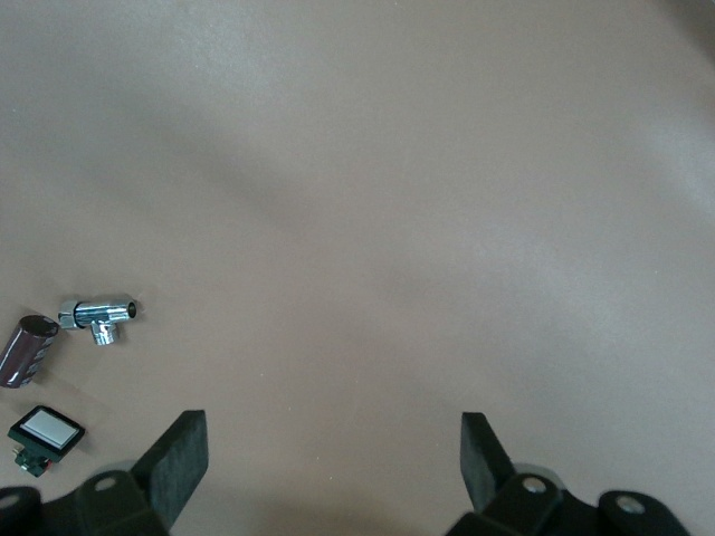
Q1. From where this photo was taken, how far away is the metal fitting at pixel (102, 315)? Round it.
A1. 14 in

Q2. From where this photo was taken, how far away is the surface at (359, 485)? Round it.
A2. 17 in

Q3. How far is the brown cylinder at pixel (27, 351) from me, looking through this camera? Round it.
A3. 15 in

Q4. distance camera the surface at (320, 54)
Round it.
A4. 13 in

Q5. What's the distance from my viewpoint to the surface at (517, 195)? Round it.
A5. 14 in

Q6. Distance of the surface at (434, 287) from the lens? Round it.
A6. 15 in

